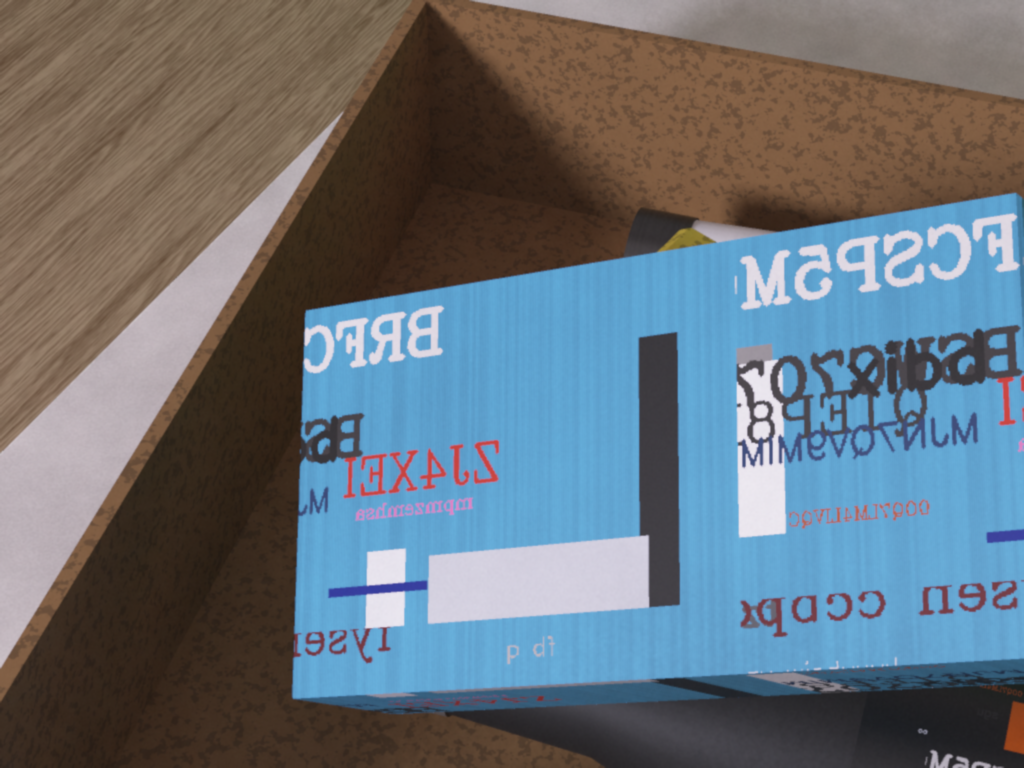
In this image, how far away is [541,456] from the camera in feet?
1.48

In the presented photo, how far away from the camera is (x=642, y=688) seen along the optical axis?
1.456 ft

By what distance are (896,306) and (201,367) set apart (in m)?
0.20

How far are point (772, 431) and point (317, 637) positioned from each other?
0.374 feet

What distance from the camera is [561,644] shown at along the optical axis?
43.9 cm

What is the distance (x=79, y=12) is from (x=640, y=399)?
1.98 meters

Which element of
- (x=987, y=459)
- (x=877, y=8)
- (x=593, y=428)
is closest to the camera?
(x=987, y=459)

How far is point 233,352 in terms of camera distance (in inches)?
22.47

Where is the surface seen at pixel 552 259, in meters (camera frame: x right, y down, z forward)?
(0.013, -0.040, 0.694)

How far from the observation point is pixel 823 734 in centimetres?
48.9

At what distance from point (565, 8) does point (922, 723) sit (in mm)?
389

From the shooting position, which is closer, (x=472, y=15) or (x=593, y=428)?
(x=593, y=428)

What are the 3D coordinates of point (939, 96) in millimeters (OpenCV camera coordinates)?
(126, -85, 640)

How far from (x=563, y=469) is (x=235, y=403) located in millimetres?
158

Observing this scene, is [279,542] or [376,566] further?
[279,542]

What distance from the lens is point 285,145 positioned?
2.15 metres

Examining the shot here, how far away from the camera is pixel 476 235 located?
27.67 inches

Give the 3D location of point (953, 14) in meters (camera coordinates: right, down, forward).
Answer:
(0.164, -0.137, 0.801)

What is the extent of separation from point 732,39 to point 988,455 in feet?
1.35

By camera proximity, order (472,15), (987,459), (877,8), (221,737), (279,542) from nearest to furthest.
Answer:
(987,459), (221,737), (279,542), (472,15), (877,8)

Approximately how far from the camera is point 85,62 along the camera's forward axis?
224.9 centimetres

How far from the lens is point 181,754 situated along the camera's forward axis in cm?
55.2
